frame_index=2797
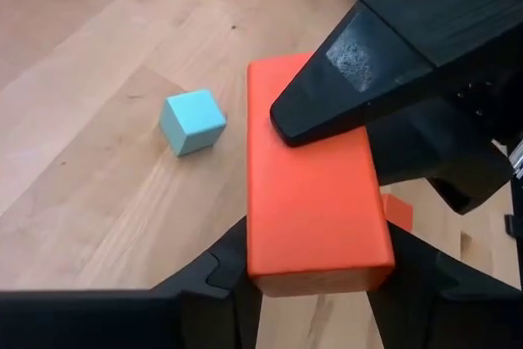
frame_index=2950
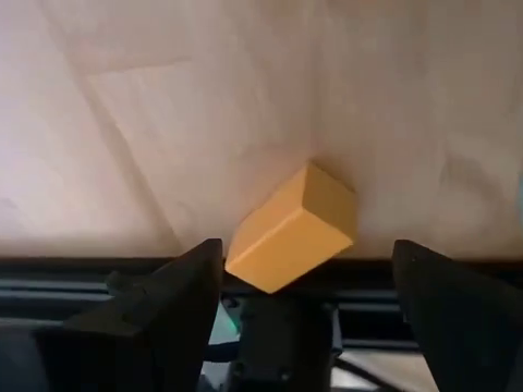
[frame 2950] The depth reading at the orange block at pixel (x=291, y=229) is 14.5 centimetres.
